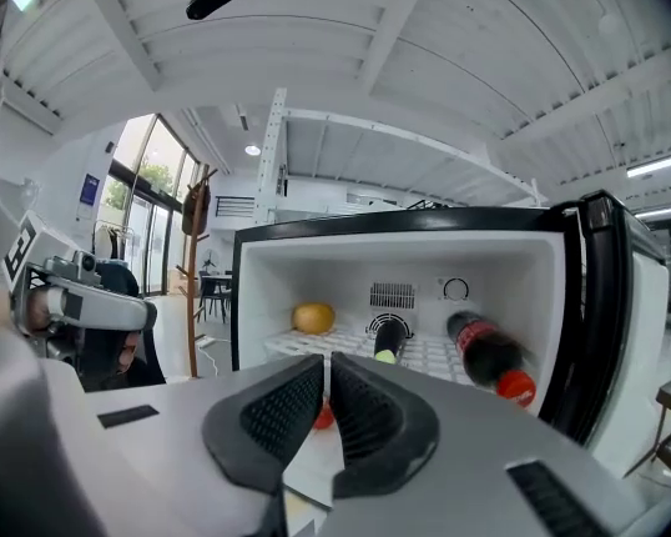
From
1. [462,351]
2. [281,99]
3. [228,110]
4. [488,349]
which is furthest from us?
[228,110]

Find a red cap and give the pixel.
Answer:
(516, 387)

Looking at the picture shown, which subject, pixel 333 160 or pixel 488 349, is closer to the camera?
pixel 488 349

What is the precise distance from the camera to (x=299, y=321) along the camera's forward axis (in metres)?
0.329

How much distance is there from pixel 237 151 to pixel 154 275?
13.954ft

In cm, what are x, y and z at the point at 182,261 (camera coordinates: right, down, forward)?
(-469.9, -16.8, 481.1)

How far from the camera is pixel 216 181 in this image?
581.3 cm

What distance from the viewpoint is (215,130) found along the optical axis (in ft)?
11.922

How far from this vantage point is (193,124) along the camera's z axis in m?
3.206

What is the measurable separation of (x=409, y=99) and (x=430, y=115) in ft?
0.854

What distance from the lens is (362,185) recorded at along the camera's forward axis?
1340 millimetres

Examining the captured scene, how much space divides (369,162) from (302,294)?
3.167 ft

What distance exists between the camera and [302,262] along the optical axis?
0.381 metres

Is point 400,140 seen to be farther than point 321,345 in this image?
Yes

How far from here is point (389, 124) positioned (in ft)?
4.719

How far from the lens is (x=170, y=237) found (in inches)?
163.57

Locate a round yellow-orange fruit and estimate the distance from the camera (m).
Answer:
(314, 316), 0.330 m

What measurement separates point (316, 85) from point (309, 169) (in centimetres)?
88.7

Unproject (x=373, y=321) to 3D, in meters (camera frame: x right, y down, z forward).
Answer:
(0.078, 0.109, 0.378)
